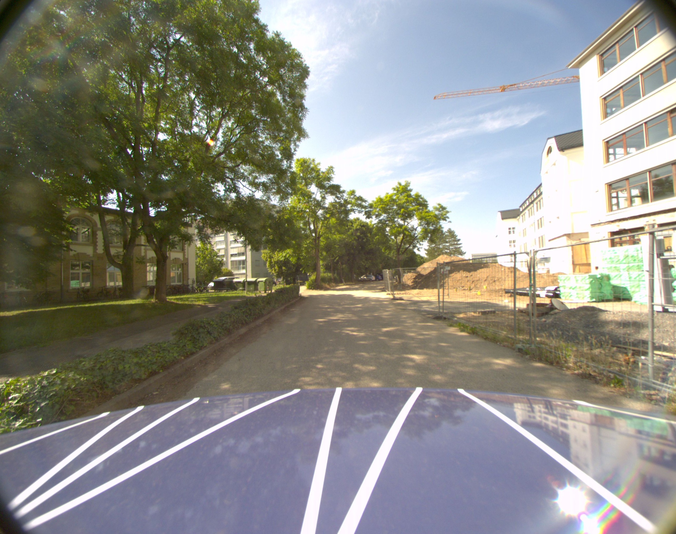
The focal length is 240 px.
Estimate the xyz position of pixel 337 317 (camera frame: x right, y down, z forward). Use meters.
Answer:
(-0.08, 1.99, 9.78)

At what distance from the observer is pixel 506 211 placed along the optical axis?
236ft

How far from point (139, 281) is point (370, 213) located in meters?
23.2

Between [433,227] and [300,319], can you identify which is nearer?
[300,319]

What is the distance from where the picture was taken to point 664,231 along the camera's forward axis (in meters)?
17.2

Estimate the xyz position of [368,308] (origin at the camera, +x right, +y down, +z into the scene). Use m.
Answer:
(1.55, 2.03, 12.51)

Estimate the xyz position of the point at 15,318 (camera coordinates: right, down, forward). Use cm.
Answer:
(-1367, 207, 1001)

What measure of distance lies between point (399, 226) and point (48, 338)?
944 inches

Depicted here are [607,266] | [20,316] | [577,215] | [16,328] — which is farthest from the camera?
[577,215]

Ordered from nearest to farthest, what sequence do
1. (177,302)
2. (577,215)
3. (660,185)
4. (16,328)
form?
(16,328)
(177,302)
(660,185)
(577,215)

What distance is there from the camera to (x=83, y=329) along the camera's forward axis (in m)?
7.46

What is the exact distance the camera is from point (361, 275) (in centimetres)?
5846

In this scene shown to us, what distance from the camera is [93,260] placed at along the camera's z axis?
19.4 meters

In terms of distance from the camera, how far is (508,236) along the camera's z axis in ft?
232

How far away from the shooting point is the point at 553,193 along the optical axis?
34210 mm

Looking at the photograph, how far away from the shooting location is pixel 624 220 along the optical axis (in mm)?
19315

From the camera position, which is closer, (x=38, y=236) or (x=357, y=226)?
(x=38, y=236)

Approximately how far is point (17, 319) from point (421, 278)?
2971 cm

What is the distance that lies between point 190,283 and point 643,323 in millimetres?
31210

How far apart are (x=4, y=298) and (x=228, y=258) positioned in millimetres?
42257

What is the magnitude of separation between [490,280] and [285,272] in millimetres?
30218

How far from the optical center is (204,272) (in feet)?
134

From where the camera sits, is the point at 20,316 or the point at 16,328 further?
the point at 20,316
